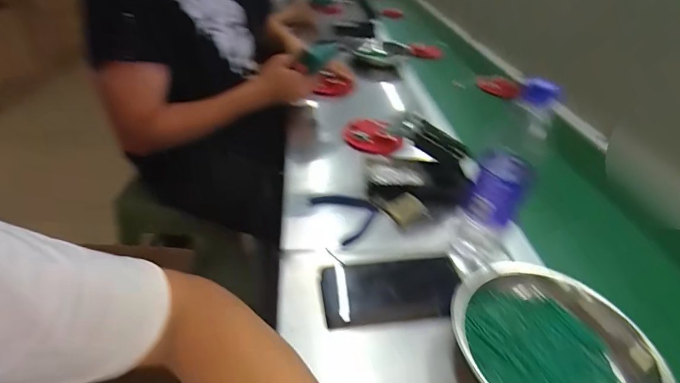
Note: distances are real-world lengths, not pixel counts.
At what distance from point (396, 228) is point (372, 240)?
46mm

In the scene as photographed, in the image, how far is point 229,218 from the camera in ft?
3.36

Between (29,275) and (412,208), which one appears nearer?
(29,275)

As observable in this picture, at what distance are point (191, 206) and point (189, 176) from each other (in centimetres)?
8.6

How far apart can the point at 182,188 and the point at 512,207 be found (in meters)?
0.90

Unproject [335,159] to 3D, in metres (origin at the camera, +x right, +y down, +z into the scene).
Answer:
(-0.010, -0.068, 0.801)

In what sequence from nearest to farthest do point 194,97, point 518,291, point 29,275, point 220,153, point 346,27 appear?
point 29,275 → point 518,291 → point 194,97 → point 220,153 → point 346,27

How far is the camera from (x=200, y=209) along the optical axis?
1017mm

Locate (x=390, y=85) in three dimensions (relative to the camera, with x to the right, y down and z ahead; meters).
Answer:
(0.158, -0.331, 1.165)

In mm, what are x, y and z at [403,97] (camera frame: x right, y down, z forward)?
(210, -310, 1239)

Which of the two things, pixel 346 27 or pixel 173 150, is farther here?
pixel 346 27

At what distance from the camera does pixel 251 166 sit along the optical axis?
0.93 meters

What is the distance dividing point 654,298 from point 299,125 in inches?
25.92

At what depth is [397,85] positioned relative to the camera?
117.7 centimetres

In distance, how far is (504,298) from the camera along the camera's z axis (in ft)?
1.33

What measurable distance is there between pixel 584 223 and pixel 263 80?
0.70 meters

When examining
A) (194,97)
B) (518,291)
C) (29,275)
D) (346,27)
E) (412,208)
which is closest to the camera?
(29,275)

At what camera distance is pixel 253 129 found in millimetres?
869

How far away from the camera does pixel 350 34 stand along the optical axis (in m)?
1.53

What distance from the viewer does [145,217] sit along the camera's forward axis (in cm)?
116.2

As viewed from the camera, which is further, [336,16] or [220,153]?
[336,16]

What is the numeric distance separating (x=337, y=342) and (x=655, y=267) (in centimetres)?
38.8

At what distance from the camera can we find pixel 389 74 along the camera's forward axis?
3.686ft
